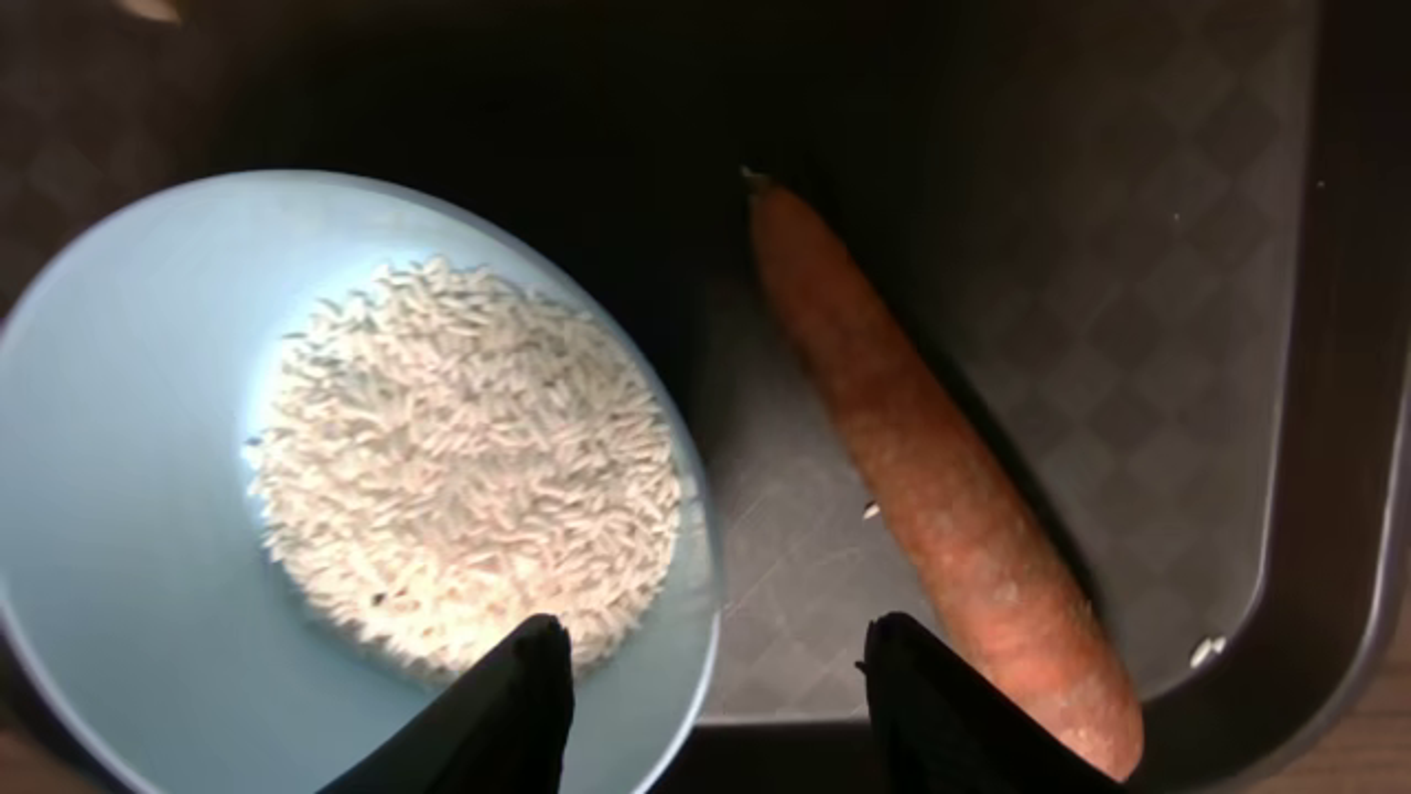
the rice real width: 8.9 centimetres.
